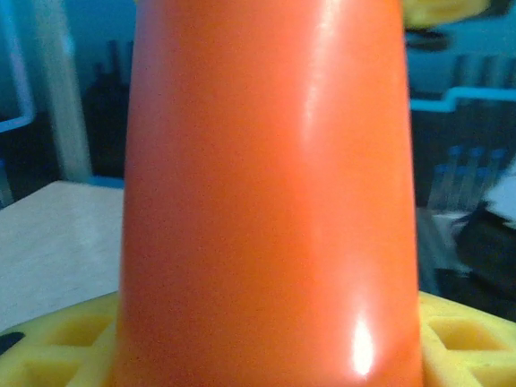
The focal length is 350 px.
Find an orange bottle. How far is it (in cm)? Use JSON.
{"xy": [270, 256], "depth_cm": 4.9}
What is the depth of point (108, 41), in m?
0.70
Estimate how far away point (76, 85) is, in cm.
74.3
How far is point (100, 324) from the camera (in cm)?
6.8
